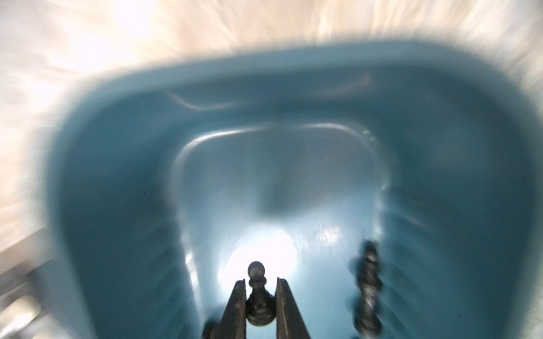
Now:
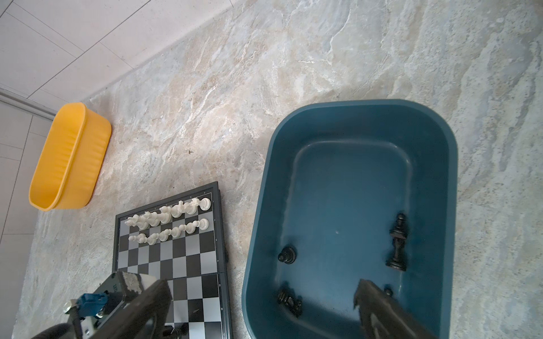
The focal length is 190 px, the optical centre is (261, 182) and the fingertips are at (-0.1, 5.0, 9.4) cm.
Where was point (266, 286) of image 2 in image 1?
out of view
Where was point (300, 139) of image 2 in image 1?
[159, 142]
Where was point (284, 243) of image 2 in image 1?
[203, 321]
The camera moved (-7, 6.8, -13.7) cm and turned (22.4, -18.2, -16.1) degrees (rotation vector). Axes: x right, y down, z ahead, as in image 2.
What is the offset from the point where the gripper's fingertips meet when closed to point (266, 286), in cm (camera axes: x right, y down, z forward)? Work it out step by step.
In image 1: out of view, so can't triangulate
Estimated depth ≈ 23.0 cm
Right of the camera ≈ 0.6 cm
Down from the camera ≈ 11.8 cm
From the fingertips = (right, down, depth) - fingertips = (0.6, 11.8, 23.0) - (-0.1, 5.0, 9.4) = (0.7, 6.8, 13.6) cm
Between the fingers? no
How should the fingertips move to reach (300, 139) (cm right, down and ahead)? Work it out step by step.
In image 1: (159, 142)
Lens distortion: small
Corrected for the turn = (159, 142) rotated by (-22.4, 18.2, 16.1) degrees = (232, 201)
Disparity in x = 232 - 300 = -68 px
Pixels from centre = 232 - 261 = -29 px
Depth = (focal length × move right - pixels from centre × move ahead) / disparity = (190 × (-7) - (-29) × (-13.7)) / (-68) = (-1330 - 397.3) / (-68) = -1727.3 / (-68) = 25.4 cm
Right of the camera ≈ 5.1 cm
Down from the camera ≈ -5.4 cm
From the fingertips = (right, down, depth) - fingertips = (5.1, -5.4, 25.4) - (-0.1, 5.0, 9.4) = (5.2, -10.4, 16.0) cm
Between the fingers? no
